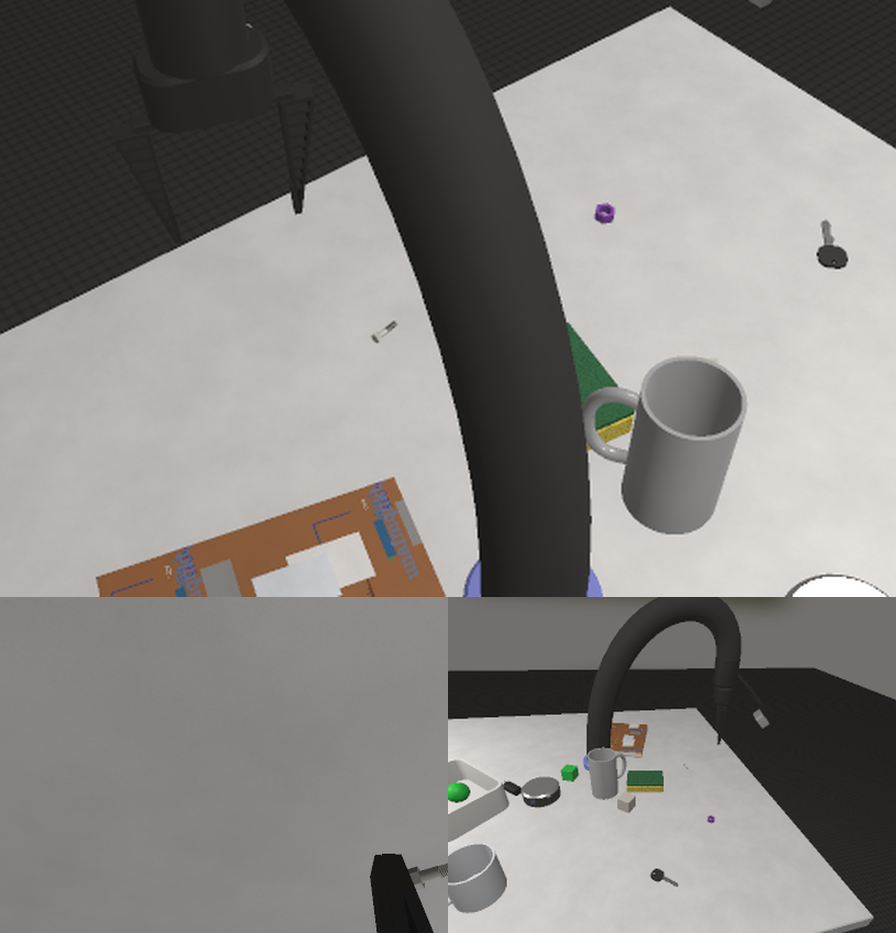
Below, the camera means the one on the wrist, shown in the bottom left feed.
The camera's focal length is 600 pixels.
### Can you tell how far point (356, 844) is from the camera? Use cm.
22.3 cm

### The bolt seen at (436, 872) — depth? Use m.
0.225 m

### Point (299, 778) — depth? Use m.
0.198 m

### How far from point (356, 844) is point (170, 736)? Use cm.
8.5 cm

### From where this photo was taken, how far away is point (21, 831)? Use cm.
22.4 cm

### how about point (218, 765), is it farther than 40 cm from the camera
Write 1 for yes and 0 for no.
0

